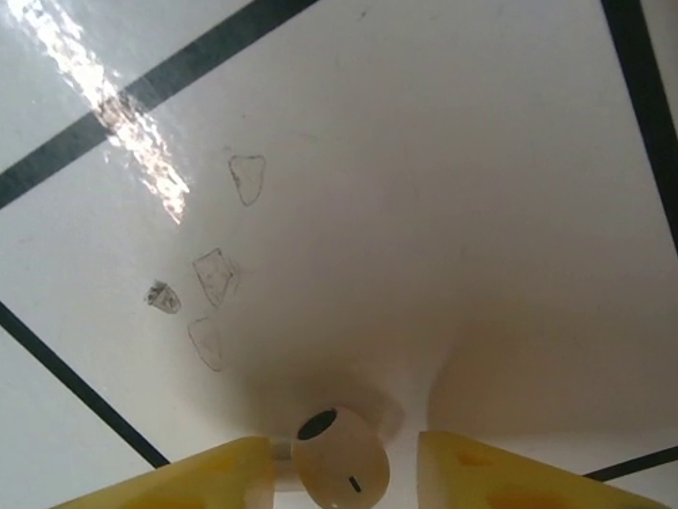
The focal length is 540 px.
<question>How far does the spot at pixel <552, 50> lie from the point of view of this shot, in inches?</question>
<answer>About 2.5 inches</answer>
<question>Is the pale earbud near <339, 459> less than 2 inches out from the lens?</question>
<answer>No</answer>
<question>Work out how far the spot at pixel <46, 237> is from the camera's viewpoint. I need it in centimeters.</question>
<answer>About 8.0 centimeters</answer>
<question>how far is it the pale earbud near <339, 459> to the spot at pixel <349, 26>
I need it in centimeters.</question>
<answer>About 6.6 centimeters</answer>
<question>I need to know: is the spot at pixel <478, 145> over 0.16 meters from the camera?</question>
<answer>No</answer>
